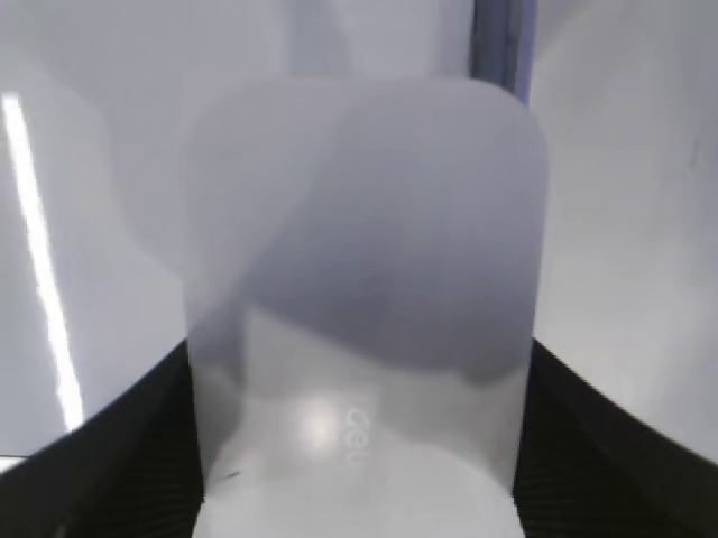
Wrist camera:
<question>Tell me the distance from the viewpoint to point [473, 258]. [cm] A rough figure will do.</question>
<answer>10</answer>
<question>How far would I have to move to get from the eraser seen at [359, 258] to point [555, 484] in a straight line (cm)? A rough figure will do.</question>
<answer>5</answer>
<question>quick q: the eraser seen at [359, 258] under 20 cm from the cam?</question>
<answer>Yep.</answer>
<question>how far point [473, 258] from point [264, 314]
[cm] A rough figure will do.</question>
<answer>4</answer>
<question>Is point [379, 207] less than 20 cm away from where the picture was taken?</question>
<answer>Yep.</answer>
